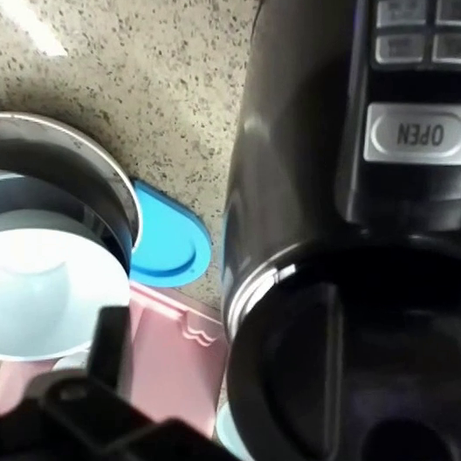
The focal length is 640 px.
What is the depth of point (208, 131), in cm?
47.5
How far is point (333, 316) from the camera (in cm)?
22.2
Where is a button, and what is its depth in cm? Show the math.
Pixel: (419, 134)
Opposite edges: (418, 163), (420, 104)
Apparent span = √((420 − 418)² + (163 − 104)²) = 59 px
Real span ≈ 1.8 cm
Distance from the camera = focal length × real span ÷ apparent span = 640 × 1.8 ÷ 59 = 19.5 cm
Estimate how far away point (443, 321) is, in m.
0.22
